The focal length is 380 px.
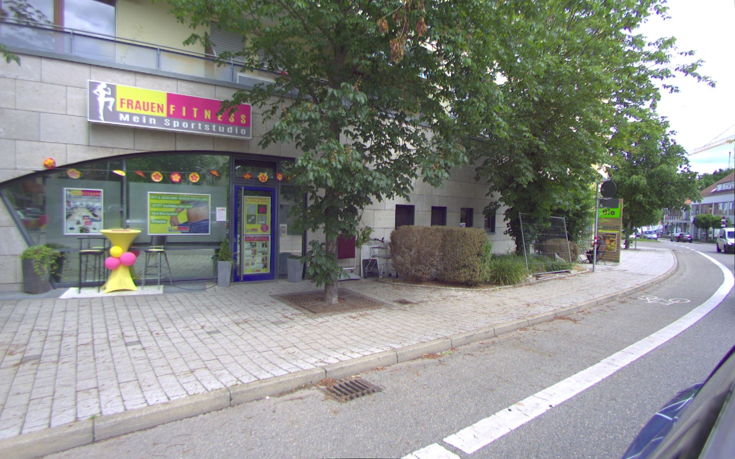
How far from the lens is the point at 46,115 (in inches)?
277

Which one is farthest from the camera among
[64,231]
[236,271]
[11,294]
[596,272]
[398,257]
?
[596,272]

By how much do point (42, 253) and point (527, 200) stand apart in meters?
11.9

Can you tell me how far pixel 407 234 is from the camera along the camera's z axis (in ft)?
30.5

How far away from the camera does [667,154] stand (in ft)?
89.8

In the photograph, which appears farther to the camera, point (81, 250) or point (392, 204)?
point (392, 204)

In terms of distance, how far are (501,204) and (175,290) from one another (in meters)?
9.62

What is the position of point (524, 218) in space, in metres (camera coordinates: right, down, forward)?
(5.15, -0.21, 12.11)

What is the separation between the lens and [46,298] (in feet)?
20.9

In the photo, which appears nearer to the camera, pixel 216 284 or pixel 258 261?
pixel 216 284

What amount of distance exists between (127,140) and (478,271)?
8.11 metres

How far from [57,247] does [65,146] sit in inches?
75.5

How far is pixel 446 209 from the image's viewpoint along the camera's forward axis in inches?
495

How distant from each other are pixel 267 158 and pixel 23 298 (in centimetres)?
511

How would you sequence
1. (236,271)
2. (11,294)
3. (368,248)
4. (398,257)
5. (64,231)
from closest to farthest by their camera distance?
1. (11,294)
2. (64,231)
3. (236,271)
4. (368,248)
5. (398,257)

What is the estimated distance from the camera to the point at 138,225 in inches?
310

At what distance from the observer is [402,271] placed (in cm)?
957

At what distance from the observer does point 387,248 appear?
10913 mm

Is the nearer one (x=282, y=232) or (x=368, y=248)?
(x=282, y=232)

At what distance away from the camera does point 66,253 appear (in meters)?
7.52

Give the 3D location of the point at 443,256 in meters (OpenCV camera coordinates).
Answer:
(2.00, 0.74, 9.39)

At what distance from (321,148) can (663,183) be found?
3258cm

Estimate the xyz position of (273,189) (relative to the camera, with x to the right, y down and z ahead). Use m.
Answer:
(-2.13, -0.84, 9.15)
